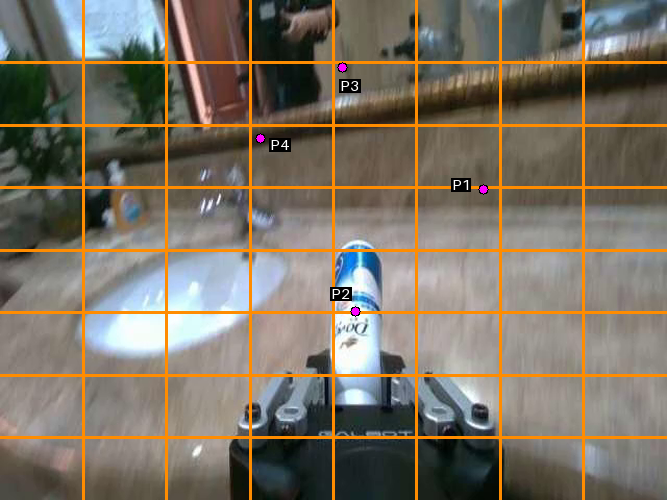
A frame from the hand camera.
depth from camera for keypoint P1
58.4 cm
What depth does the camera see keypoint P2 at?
21.6 cm
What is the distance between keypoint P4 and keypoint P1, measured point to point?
51.7 cm
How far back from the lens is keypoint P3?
226.1 cm
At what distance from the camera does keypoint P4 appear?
82.3 cm
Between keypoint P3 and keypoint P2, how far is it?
226.7 cm
